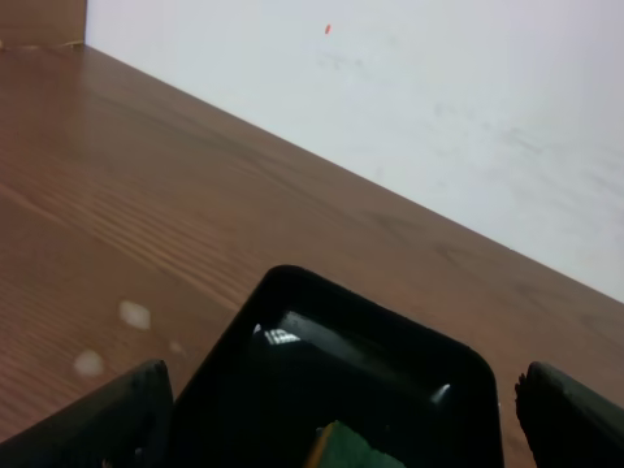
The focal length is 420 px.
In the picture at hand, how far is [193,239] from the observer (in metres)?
0.39

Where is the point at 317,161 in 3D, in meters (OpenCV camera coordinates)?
(0.010, -0.104, 0.611)

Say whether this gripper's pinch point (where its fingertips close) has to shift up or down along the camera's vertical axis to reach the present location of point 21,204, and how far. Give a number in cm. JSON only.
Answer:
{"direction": "up", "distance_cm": 5.7}

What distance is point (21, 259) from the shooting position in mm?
309

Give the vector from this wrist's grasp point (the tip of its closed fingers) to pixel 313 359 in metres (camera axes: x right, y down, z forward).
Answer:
(-0.005, 0.060, 0.222)

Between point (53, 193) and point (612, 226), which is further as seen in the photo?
point (612, 226)

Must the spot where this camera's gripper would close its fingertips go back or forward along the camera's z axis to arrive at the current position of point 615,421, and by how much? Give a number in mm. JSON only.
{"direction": "back", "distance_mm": 32}

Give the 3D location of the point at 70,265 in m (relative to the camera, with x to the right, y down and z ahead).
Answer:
(-0.173, 0.023, 0.318)

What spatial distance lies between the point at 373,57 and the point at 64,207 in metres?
0.40

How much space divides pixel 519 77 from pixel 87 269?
505 mm

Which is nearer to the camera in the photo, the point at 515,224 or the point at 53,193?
the point at 53,193

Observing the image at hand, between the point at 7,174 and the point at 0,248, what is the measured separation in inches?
3.86

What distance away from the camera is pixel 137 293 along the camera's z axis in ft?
1.04

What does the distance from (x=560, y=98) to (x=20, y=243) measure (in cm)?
57.1

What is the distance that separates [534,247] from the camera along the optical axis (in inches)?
22.88

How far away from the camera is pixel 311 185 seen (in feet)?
1.79

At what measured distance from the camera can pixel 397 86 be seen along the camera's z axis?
549 mm

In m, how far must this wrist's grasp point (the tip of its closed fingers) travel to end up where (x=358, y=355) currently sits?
0.24

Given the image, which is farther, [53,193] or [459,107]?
[459,107]

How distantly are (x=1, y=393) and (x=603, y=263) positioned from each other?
0.66m

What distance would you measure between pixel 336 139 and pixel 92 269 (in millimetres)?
382

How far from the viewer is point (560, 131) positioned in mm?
509

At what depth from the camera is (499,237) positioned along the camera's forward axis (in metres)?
0.59

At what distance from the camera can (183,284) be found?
13.35 inches

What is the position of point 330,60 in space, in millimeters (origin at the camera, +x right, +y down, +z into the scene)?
(26, -232, 563)
